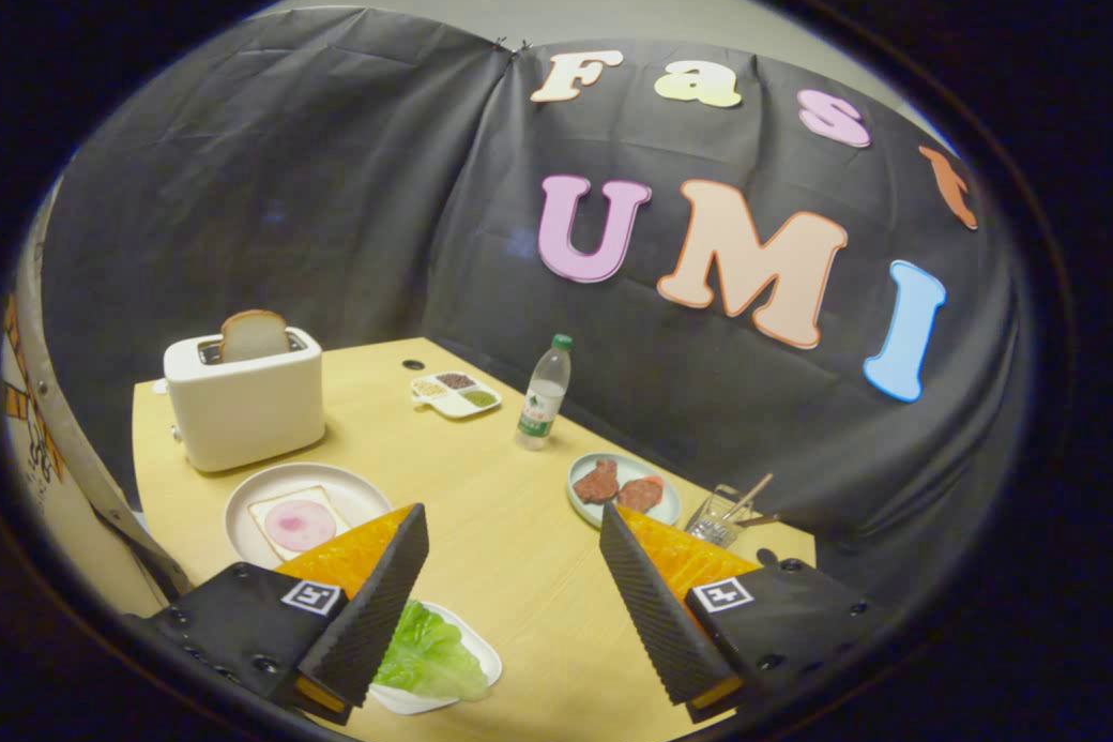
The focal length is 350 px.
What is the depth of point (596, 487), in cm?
52.3
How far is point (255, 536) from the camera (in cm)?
25.7
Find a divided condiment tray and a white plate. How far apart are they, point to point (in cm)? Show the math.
Divided condiment tray: at (456, 394), depth ≈ 69.9 cm
White plate: at (355, 493), depth ≈ 38.2 cm
Gap across the image ≈ 14.6 cm
Depth gap = 69.9 - 38.2 = 31.7 cm
Straight-line distance = √(gap across the image² + depth gap²) = √(14.6² + 31.7²) = 34.9 cm
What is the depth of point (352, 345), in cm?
97.8
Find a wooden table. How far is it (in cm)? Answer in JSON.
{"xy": [516, 576], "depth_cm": 34.8}
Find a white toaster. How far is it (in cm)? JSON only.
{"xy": [246, 405], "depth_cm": 32.4}
